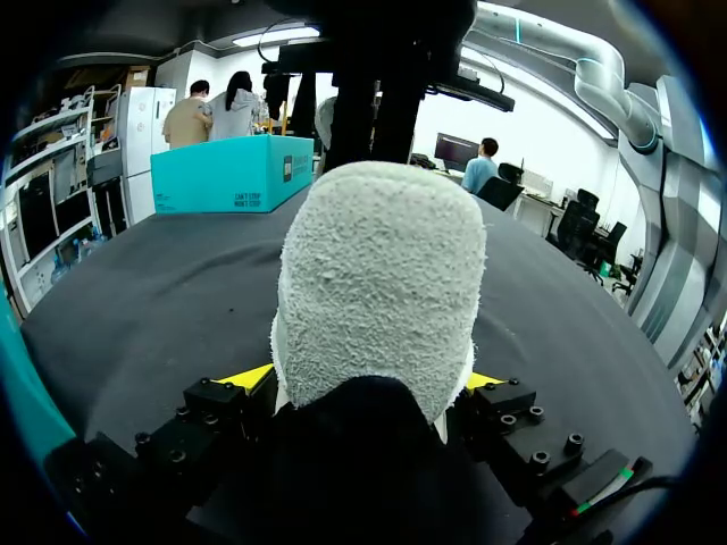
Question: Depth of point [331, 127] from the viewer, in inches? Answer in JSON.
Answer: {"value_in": 4.5}

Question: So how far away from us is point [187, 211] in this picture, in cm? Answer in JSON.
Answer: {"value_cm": 37.4}

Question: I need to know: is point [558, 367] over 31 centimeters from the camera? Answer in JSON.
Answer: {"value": false}

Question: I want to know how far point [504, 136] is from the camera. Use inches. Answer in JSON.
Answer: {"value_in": 98.7}

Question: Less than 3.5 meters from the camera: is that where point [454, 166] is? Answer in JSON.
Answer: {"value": true}

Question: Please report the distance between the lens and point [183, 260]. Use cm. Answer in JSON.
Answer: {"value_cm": 22.4}

